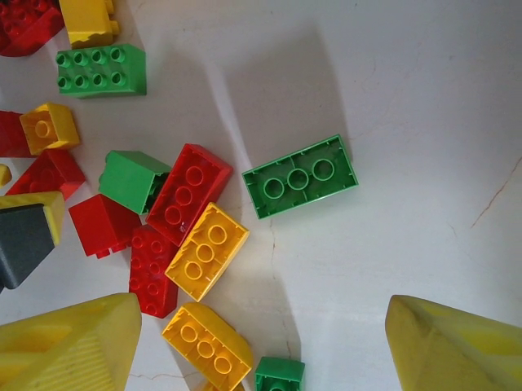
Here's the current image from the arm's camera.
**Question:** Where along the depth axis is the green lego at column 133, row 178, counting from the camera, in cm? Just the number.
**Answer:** 21

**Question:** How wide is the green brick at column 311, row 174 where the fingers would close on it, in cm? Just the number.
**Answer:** 3

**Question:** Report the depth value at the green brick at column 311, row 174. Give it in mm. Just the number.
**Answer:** 193

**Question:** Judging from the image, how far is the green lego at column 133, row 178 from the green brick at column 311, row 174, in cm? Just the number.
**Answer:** 12

